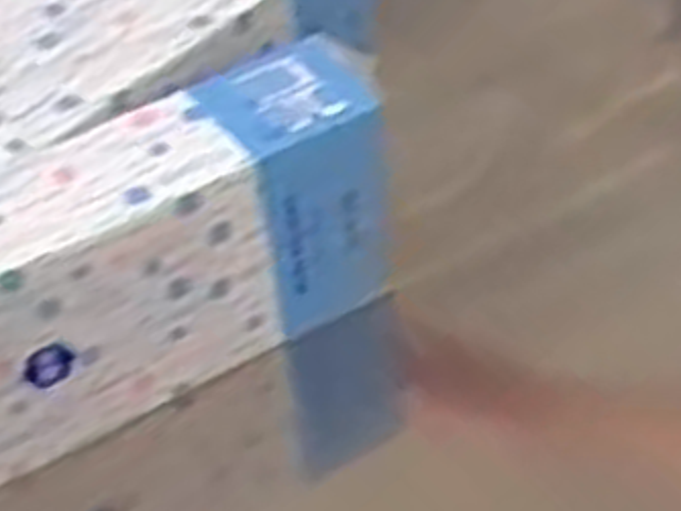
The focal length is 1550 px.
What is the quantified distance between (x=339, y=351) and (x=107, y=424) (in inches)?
6.53

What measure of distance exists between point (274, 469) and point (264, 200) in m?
0.234

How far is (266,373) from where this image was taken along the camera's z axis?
3.312 feet

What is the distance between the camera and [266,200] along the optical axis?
922 mm

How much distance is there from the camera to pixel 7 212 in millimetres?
885

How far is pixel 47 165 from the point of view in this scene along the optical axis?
0.918m

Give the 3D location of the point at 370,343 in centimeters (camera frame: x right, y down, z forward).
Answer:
(2.0, 5.9, 104.7)

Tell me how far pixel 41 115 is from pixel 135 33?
0.089 meters

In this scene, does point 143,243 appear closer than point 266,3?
Yes

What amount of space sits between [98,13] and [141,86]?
8.8cm

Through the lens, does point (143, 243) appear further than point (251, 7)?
No

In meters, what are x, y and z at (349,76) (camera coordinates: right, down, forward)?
(0.006, -0.109, 0.947)

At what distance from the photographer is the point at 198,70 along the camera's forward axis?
3.211 feet

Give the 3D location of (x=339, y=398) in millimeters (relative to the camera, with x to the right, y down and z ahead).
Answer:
(-1, 97, 1054)

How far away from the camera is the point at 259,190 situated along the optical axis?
91.1 cm

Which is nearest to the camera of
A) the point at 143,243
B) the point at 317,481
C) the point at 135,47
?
the point at 143,243

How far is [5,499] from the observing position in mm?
946

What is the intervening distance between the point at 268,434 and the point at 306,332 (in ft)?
0.271

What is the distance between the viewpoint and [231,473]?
41.39 inches

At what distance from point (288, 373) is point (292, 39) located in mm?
217

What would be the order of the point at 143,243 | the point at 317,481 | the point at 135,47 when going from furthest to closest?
the point at 317,481, the point at 135,47, the point at 143,243

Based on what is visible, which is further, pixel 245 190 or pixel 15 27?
pixel 15 27

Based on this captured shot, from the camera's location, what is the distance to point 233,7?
101.6 centimetres
